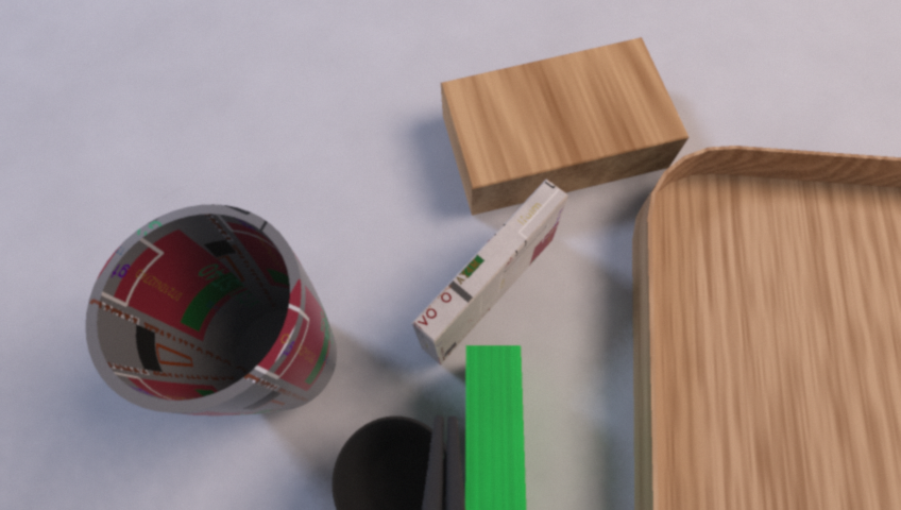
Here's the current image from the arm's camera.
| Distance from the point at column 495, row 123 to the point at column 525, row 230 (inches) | 3.1 |
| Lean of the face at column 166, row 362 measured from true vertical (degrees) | 5 |
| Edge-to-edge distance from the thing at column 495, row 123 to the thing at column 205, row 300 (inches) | 3.8 |
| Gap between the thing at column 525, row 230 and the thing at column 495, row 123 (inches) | 0.6 |
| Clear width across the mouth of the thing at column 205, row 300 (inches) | 2.7 |
